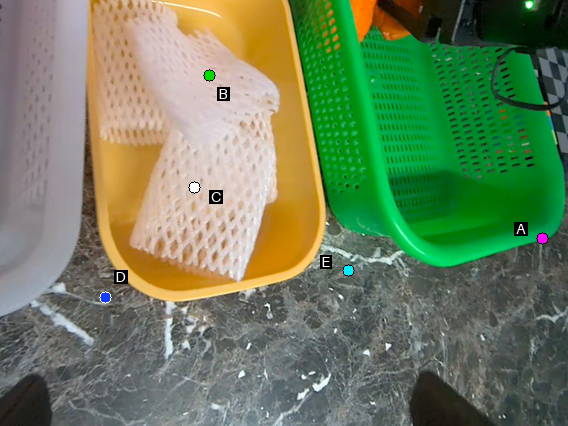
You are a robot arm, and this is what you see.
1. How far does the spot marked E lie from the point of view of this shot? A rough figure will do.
about 38 cm
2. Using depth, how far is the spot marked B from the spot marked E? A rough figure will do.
about 22 cm
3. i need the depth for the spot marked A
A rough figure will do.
about 38 cm
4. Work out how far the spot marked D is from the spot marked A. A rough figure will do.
about 38 cm
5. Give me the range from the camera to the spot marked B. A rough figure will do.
about 25 cm
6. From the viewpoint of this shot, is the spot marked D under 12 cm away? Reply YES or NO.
NO
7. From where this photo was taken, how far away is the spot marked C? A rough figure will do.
about 23 cm
